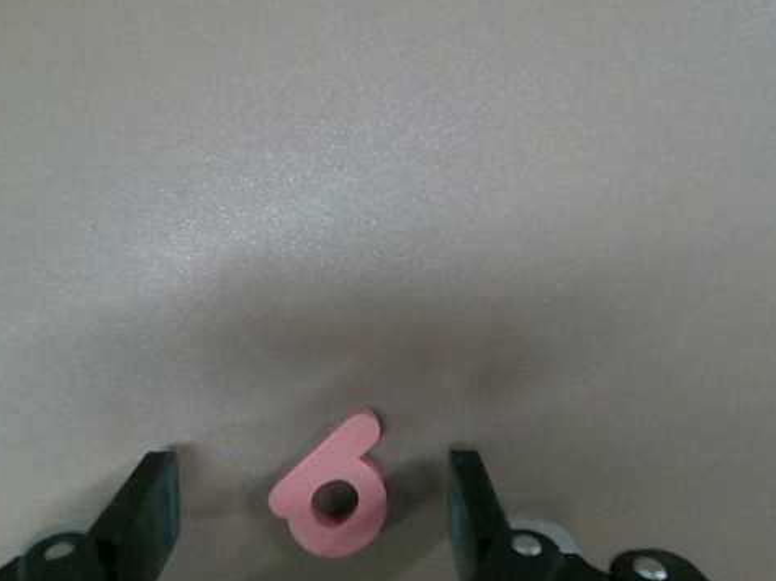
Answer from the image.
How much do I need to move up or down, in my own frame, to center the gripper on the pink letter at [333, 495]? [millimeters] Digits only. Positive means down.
+1
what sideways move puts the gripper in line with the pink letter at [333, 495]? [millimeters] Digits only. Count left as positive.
-6
